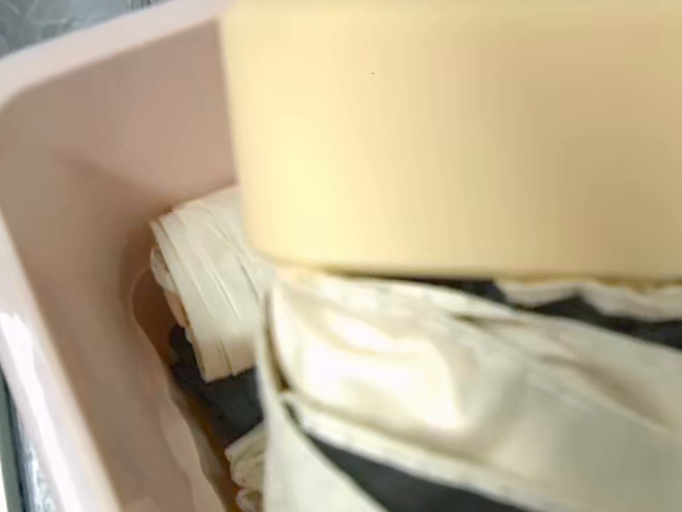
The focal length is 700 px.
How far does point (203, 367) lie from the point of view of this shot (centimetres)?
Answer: The camera is 26.9 centimetres from point (203, 367).
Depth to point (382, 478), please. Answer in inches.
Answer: The camera is 2.4 inches from point (382, 478).
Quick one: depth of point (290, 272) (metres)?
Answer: Maybe 0.069 metres.
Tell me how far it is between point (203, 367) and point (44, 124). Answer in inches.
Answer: Best guess: 3.5 inches.
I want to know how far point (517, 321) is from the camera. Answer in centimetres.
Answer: Around 5.7 centimetres.
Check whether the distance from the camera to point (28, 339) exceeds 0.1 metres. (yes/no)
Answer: Yes
